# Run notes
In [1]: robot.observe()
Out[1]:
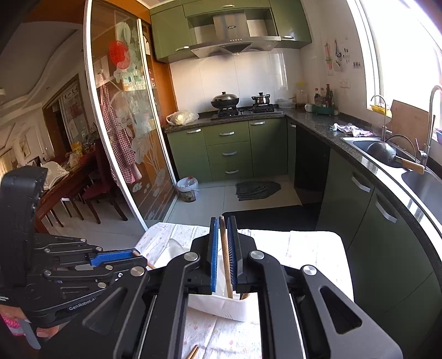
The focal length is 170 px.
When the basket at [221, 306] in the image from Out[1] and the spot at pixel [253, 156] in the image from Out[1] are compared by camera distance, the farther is the spot at pixel [253, 156] in the image from Out[1].
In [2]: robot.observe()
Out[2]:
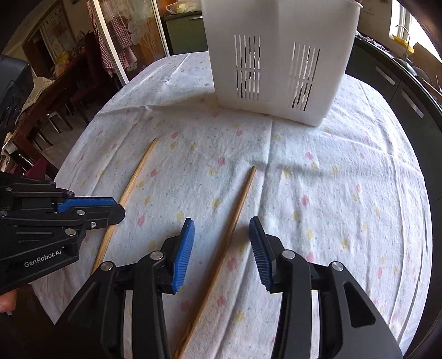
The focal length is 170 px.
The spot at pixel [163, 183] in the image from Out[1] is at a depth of 1.68 m.
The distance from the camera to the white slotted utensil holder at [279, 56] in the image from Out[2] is 0.12 m.
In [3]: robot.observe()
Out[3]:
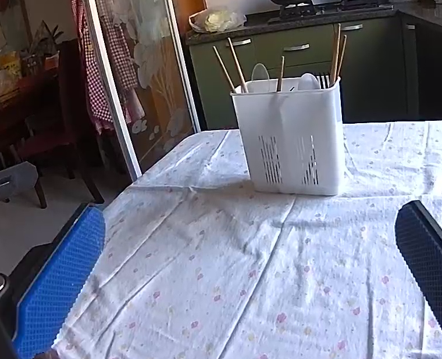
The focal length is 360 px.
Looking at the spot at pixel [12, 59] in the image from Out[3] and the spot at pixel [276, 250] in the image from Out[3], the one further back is the spot at pixel [12, 59] in the image from Out[3].
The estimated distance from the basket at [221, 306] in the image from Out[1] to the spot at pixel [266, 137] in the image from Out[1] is 1.68 m.
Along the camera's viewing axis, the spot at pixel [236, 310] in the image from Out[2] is 0.10 m out.
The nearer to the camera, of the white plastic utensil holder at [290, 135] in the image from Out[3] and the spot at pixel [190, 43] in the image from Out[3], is the white plastic utensil holder at [290, 135] in the image from Out[3].
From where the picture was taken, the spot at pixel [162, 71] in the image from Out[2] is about 0.29 m away.
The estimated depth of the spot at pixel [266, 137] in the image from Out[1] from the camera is 1.68 m.
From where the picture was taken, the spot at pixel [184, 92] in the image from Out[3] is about 2.08 m away.
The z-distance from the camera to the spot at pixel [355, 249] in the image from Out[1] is 0.54 m.
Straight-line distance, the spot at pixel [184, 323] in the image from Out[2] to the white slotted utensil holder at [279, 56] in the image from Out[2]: 0.24 m.
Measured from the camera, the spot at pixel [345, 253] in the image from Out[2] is 0.10 m away.
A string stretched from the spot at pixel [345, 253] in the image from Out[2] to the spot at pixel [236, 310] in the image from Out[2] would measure 0.10 m.
